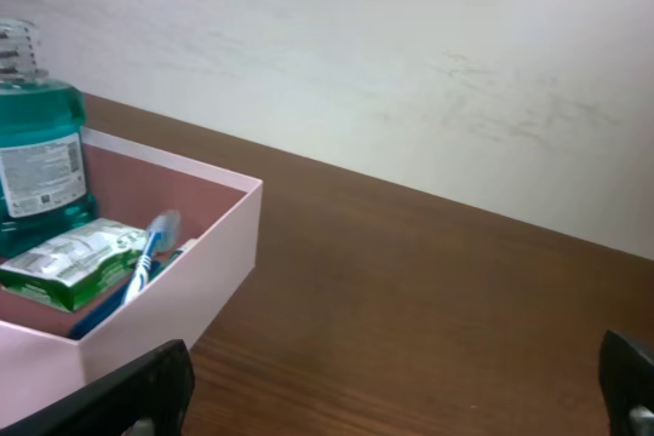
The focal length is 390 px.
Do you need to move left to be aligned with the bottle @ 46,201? yes
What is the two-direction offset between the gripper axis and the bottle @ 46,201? left: 10.5in / down: 1.8in
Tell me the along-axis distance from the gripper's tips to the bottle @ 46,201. ~8.3in
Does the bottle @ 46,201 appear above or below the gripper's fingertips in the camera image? above
